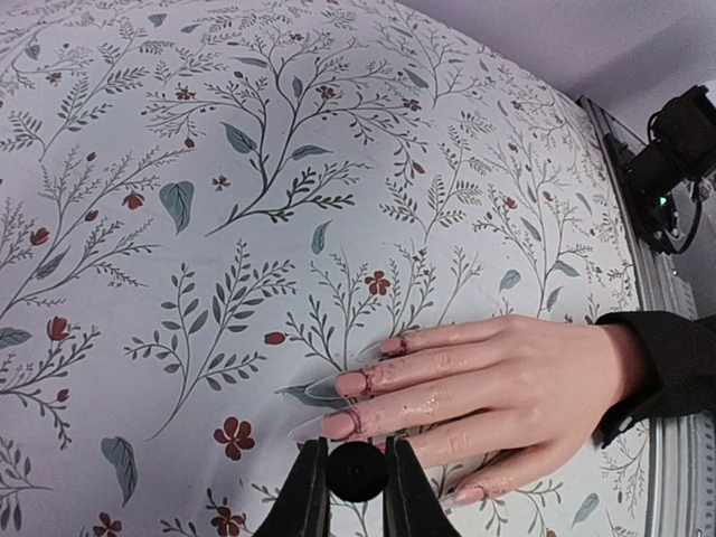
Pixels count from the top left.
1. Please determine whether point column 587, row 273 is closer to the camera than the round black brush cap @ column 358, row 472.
Nope.
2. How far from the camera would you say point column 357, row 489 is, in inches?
Approximately 2.9 in.
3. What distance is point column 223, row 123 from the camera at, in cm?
22.3 cm or so.
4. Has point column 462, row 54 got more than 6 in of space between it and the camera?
Yep.
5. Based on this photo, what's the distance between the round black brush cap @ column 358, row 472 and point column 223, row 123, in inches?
Estimated: 8.5 in.
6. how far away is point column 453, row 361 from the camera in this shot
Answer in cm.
It's about 16.0 cm away.
